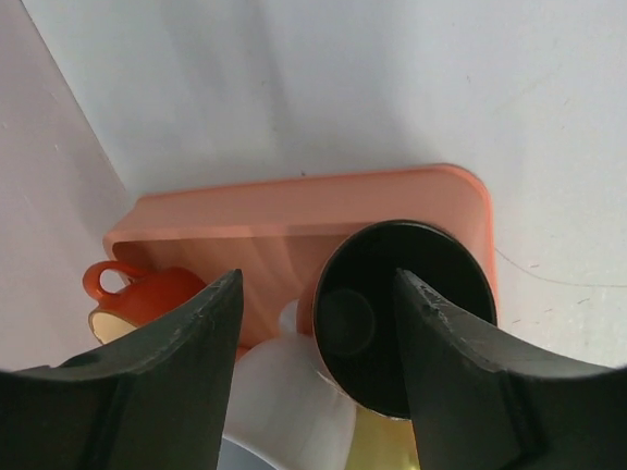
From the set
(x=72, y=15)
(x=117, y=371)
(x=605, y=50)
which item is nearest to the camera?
(x=117, y=371)

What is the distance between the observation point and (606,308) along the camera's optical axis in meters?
0.193

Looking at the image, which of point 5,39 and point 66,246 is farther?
point 66,246

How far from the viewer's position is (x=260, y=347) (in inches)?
9.02

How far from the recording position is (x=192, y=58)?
0.673ft

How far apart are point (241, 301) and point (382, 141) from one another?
0.097 meters

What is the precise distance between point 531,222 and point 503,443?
0.144 m

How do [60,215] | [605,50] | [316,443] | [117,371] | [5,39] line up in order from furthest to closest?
[60,215] > [5,39] > [316,443] > [605,50] > [117,371]

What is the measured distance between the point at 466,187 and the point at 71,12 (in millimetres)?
217

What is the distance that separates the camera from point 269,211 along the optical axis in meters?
0.209

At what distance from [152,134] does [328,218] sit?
0.128 metres

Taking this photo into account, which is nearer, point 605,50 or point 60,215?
point 605,50

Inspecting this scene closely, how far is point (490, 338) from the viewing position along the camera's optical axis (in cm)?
8.6

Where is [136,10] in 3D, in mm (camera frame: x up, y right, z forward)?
(108, -85, 202)

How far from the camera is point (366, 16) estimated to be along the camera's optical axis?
162 mm

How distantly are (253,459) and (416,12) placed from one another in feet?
0.715

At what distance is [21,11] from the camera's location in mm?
238

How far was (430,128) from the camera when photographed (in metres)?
0.177

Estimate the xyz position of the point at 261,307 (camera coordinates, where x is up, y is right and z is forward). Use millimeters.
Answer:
(-47, -34, 279)

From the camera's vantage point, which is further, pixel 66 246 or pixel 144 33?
pixel 66 246

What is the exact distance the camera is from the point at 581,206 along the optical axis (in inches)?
6.70

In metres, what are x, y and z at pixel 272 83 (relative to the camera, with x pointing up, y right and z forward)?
(0.070, -0.019, 0.196)

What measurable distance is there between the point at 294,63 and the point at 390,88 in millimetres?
44
